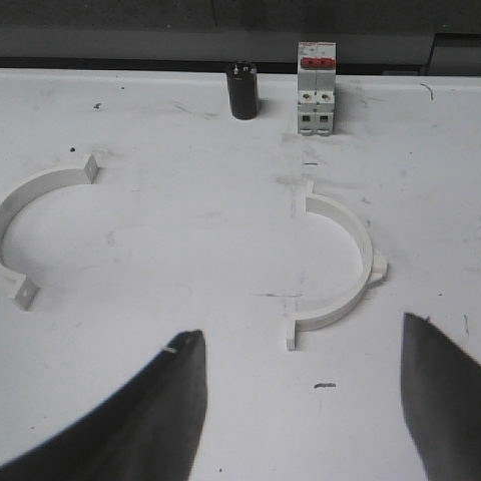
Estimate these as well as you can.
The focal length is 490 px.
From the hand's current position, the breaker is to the right.
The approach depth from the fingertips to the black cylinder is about 398 mm.
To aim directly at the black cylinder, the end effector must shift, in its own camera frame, up.
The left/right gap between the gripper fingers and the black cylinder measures 59 mm left.
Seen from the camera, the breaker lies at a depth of 459 mm.
